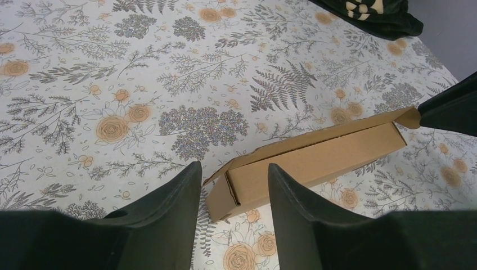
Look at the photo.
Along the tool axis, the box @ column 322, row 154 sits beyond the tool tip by 5 centimetres.
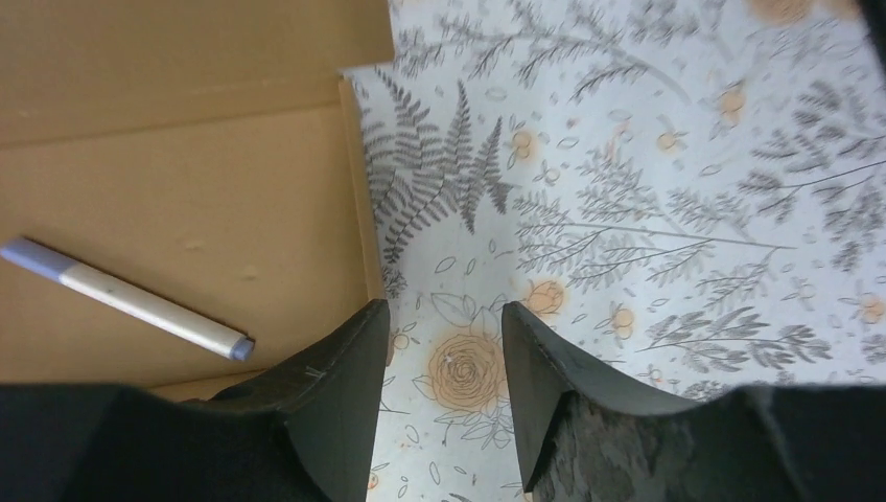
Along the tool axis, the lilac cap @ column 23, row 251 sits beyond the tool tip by 6 centimetres.
